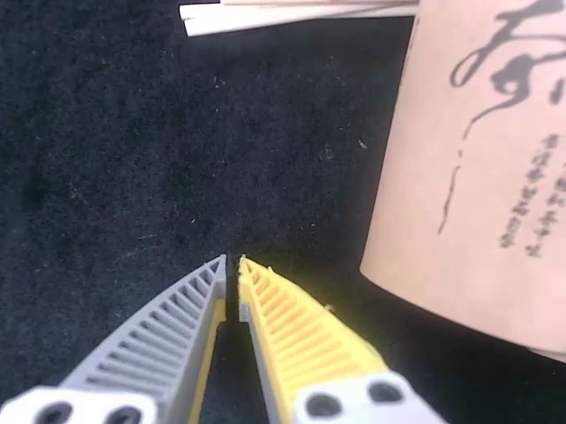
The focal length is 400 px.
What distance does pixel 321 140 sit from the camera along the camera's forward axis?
0.456 feet

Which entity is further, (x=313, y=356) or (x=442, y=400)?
(x=442, y=400)

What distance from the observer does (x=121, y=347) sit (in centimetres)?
9.1

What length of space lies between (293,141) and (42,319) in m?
0.103

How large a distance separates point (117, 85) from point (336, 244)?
0.092 meters

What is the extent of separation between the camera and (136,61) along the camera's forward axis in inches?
5.42

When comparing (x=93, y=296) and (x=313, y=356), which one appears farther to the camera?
(x=93, y=296)

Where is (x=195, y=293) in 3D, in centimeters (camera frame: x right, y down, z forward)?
(-2.1, 2.4, 11.0)

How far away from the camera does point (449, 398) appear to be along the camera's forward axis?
0.135m

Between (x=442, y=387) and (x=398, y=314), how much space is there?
0.092 feet

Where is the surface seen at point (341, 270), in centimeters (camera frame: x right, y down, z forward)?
(2.3, 2.2, 13.7)

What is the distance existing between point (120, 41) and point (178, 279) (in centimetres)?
8.3

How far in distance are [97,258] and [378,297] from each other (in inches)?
3.74

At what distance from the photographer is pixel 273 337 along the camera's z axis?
97mm

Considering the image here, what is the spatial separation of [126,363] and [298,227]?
7.0 cm

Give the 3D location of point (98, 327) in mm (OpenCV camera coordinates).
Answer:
(-58, 40, 134)

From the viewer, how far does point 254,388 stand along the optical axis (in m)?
0.134

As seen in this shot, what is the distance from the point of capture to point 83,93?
0.137m

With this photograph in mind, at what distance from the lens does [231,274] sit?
0.444 ft

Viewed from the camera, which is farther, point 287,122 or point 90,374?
point 287,122

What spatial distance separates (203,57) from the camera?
5.46 inches
